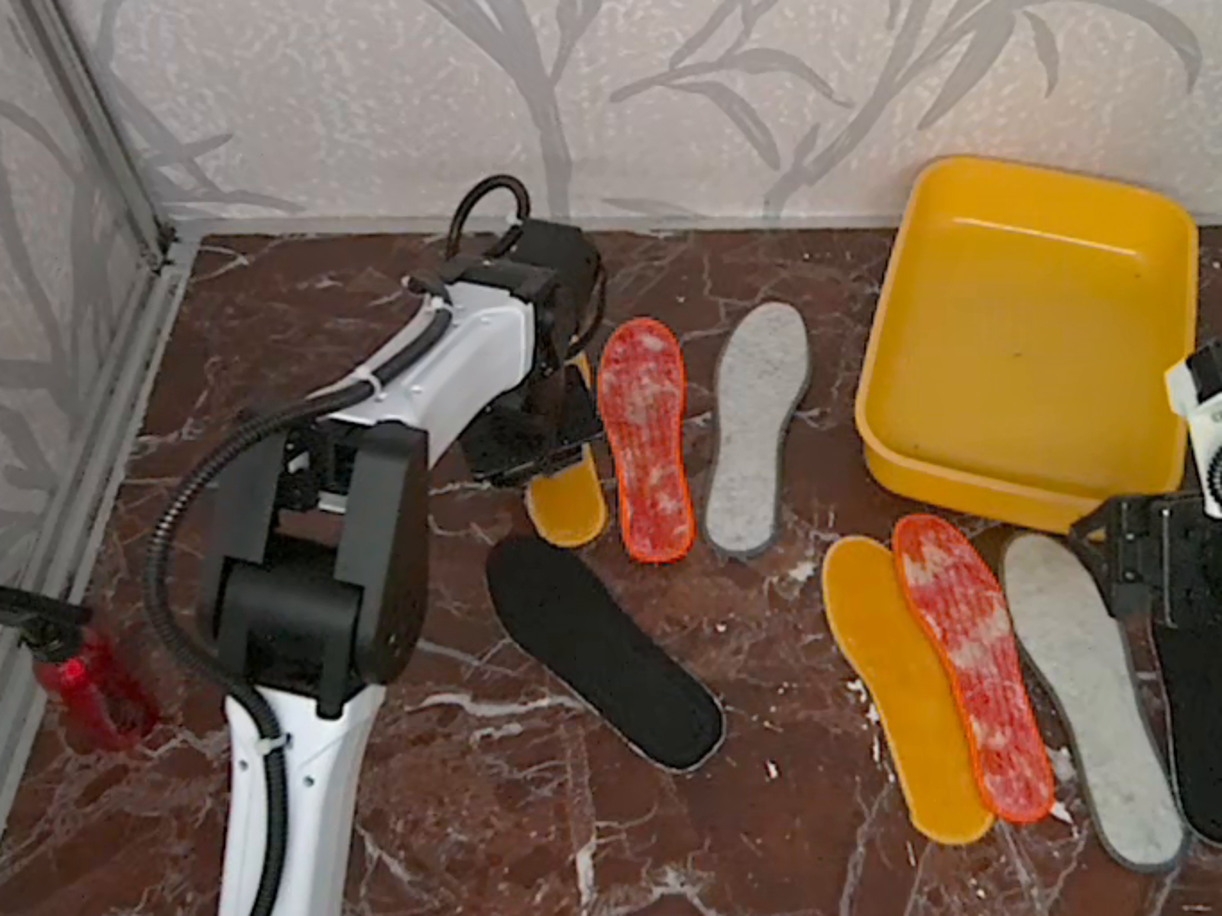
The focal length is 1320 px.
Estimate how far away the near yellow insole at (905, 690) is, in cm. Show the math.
Real size ≈ 23.9 cm
Edges: (840, 537), (970, 843)
Size in pixels = √((970 − 840)² + (843 − 537)²) = 332 px
Depth = focal length × real size / size in pixels = 1320 × 23.9 / 332 = 95.0 cm
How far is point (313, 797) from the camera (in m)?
0.626
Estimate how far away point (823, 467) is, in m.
1.061
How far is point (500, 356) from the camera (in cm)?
76.5
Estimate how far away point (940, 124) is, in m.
1.189
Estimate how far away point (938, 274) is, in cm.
118.4
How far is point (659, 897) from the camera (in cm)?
84.8
